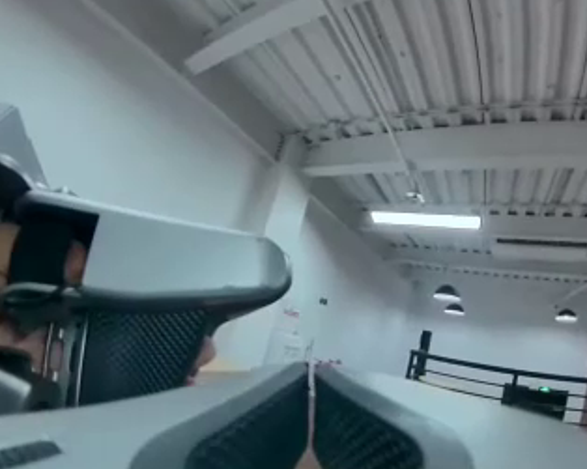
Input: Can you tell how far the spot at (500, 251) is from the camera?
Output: approximately 375 cm
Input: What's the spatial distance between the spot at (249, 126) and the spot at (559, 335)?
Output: approximately 767 cm
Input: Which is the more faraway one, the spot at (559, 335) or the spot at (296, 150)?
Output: the spot at (559, 335)
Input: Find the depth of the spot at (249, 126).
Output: approximately 273 cm
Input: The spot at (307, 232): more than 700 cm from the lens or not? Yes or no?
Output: no
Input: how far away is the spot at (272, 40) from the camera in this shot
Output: approximately 194 cm
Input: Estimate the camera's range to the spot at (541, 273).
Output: approximately 425 cm
